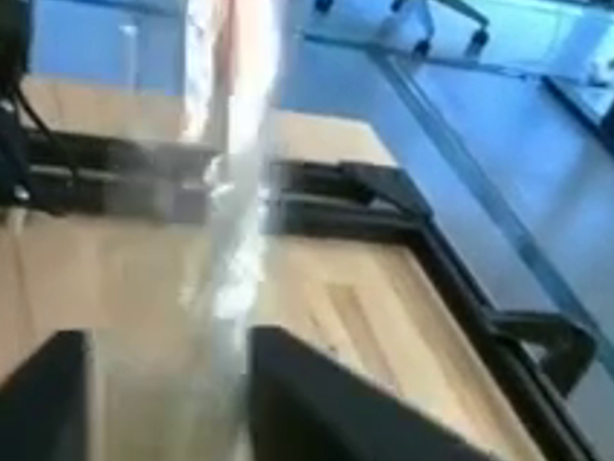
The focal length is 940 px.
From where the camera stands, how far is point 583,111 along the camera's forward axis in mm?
3773

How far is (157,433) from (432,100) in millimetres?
3400

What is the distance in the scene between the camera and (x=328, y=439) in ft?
0.258

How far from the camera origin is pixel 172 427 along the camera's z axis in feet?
0.358

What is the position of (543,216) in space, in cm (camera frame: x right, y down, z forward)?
(67.2, -4.6, 300.2)

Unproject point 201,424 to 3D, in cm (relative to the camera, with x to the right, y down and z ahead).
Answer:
(-1.3, 2.3, 11.0)

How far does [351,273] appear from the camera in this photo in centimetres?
69.4

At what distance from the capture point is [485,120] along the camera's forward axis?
11.315 ft

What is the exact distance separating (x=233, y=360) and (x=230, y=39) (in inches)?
1.46

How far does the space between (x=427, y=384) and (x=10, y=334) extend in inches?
10.53

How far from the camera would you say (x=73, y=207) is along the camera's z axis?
0.627 meters

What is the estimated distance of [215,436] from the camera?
0.110 meters

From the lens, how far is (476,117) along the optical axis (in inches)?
134.91

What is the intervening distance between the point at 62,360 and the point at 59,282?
493 millimetres

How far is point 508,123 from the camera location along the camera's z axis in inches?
137.60

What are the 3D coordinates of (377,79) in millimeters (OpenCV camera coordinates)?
(231, -531, 3424)
